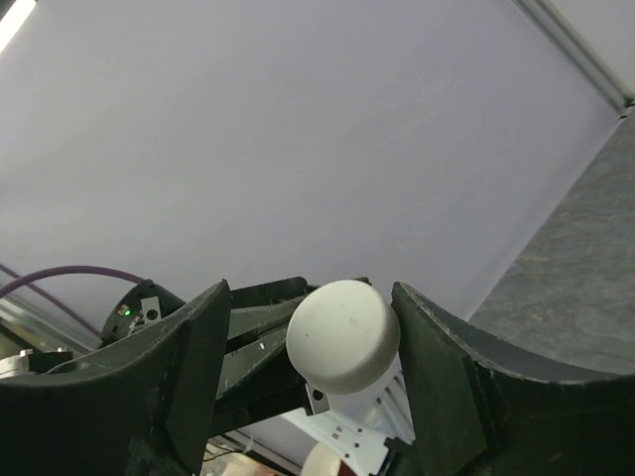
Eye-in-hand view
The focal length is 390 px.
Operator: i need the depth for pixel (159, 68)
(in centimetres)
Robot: 66.7
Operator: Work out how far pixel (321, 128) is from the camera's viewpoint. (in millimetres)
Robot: 723
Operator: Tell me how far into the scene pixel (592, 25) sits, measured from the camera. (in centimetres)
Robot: 70.6
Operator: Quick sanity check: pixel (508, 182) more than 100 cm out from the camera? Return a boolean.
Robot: false
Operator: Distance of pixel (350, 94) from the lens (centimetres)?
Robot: 72.1
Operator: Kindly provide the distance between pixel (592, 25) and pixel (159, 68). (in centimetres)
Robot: 78.7
